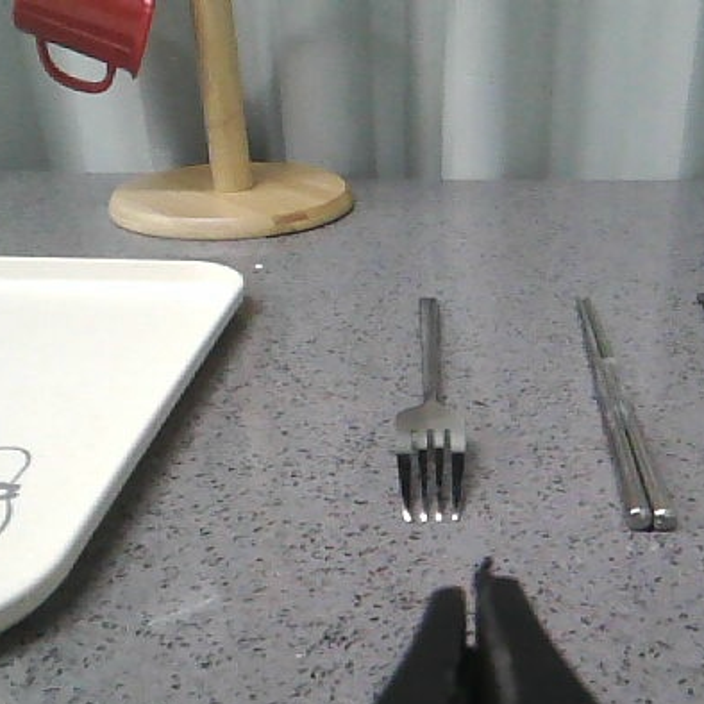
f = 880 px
- forward gap from the gripper tips along the gripper's axis to the fork at column 427, row 429: 17.2 cm.
- sideways offset of the fork at column 427, row 429 from fingertips: Left by 1.5 cm.
- forward distance from the fingertips along the gripper's axis to the tray at column 43, row 367: 24.1 cm.
- hand lateral shift for the tray at column 43, row 367: Left by 17.3 cm.
